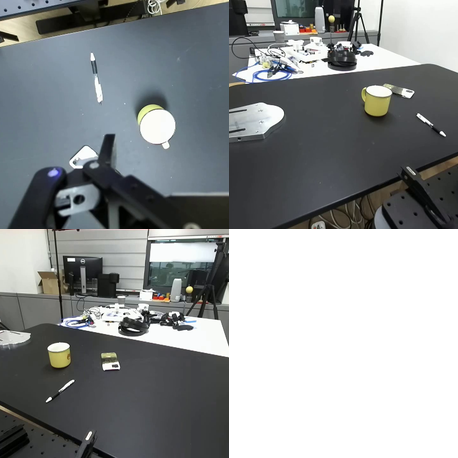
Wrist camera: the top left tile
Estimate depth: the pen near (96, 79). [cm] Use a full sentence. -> The camera sees the pen near (96, 79) at a depth of 63.8 cm.
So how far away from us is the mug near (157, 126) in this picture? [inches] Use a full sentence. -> From where the picture was taken, the mug near (157, 126) is about 22.9 in away.
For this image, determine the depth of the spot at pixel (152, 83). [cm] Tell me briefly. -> The depth of the spot at pixel (152, 83) is 64.7 cm.
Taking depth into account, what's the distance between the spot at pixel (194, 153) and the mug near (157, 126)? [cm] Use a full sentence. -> In the real scene, the spot at pixel (194, 153) and the mug near (157, 126) are separated by 20.8 cm, point to point.
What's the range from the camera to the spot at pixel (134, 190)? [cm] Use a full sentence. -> The distance between the lens and the spot at pixel (134, 190) is 8.9 cm.
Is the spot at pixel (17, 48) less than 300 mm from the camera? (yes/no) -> No
